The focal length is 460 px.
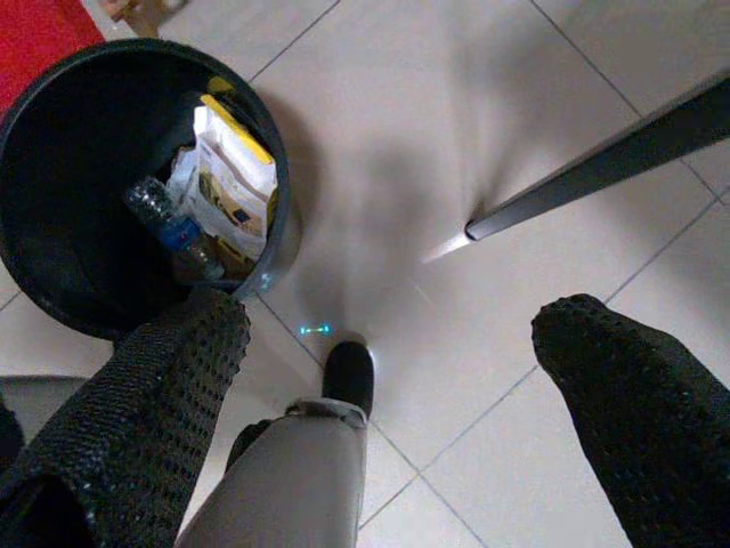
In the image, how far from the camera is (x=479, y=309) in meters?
0.62

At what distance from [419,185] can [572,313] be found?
1.766 ft

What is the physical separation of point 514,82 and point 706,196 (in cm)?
29.7

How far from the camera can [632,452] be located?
0.07m

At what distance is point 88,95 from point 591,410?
524 mm

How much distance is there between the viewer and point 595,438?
8.2 cm

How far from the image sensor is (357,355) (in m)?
0.61

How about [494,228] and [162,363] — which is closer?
[162,363]

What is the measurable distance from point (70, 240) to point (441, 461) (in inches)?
20.51

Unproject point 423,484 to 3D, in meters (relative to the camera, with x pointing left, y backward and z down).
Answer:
(-0.083, -0.624, 0.290)

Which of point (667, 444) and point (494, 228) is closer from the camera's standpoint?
point (667, 444)

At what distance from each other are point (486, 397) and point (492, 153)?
1.069ft

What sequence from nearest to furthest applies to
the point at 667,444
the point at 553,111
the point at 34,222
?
the point at 667,444, the point at 34,222, the point at 553,111

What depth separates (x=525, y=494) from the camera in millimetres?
621

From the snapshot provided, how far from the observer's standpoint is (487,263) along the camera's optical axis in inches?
24.22

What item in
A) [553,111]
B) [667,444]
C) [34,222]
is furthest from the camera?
[553,111]

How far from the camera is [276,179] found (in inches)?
18.31

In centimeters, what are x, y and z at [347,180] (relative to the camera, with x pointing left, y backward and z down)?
(2.0, -61.5, -11.8)

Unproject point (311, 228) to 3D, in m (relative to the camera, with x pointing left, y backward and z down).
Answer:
(0.067, -0.616, -0.055)

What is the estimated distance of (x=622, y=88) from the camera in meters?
0.61

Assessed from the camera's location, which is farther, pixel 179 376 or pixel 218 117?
pixel 218 117

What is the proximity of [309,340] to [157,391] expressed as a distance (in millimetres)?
563

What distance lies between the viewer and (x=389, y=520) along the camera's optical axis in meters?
0.63
